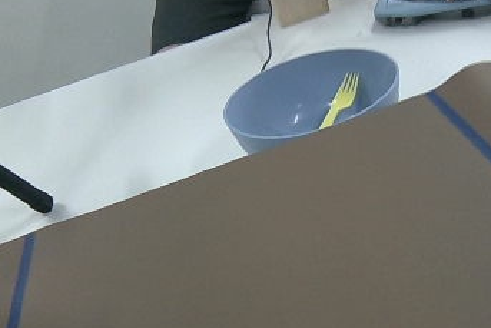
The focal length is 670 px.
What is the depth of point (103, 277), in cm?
53.3
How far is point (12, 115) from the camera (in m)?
1.164
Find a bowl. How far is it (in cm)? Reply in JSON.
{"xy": [281, 106], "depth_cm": 77.4}
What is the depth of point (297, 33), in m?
1.118
